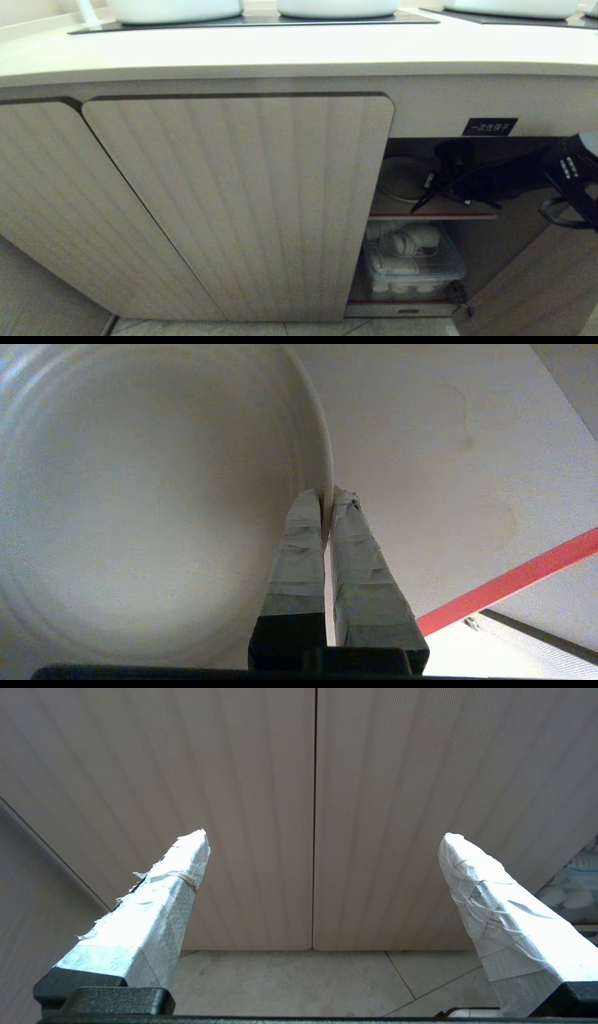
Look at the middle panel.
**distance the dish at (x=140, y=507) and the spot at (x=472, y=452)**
19.0 centimetres

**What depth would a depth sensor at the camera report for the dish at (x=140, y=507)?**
18.2 centimetres

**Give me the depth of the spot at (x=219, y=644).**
17.3 centimetres

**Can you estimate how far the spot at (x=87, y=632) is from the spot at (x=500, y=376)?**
27.3 centimetres

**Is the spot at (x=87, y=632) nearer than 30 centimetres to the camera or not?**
yes

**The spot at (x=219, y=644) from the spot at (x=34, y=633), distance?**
10.4 centimetres

